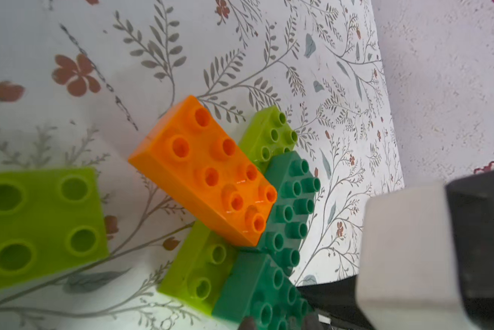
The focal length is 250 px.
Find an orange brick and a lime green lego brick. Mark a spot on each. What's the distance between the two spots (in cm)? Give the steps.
Orange brick: at (186, 155), depth ≈ 9.5 cm
Lime green lego brick: at (21, 222), depth ≈ 7.5 cm
Gap across the image ≈ 4.7 cm
Depth gap = 9.5 − 7.5 = 2.0 cm
Total distance = √(gap across the image² + depth gap²) = √(4.7² + 2.0²) = 5.1 cm
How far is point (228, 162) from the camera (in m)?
0.11
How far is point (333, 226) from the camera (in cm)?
25.7
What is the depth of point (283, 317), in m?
0.12
